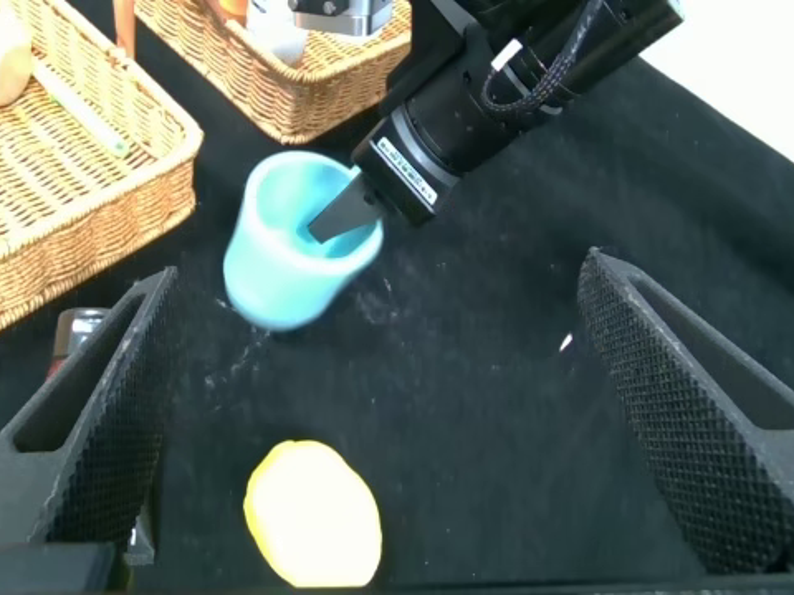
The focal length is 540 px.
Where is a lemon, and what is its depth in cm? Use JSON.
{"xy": [313, 513], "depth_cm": 25.6}
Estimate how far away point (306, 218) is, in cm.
32.3
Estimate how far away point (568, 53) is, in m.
0.22
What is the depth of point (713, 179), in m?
0.59
